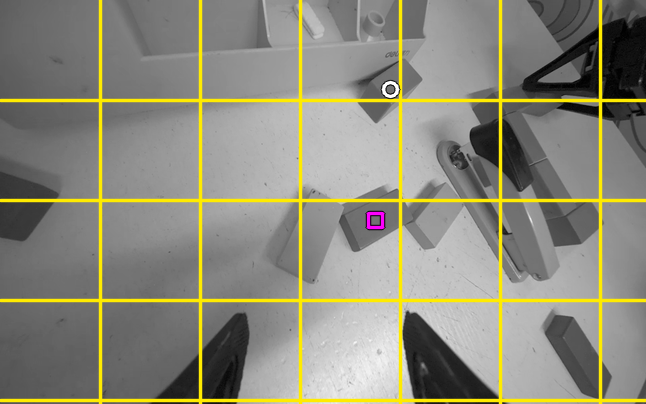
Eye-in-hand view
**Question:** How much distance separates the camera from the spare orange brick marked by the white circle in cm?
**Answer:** Approx. 21.4 centimeters

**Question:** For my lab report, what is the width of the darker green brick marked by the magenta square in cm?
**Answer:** Approx. 2.9 centimeters

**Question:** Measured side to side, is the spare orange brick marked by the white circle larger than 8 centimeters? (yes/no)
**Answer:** No

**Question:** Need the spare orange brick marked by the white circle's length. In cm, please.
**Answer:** Approx. 6.4 centimeters

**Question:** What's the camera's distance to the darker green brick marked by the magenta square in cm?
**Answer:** Approx. 18.4 centimeters

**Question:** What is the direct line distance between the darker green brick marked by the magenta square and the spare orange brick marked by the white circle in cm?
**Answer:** Approx. 11.8 centimeters

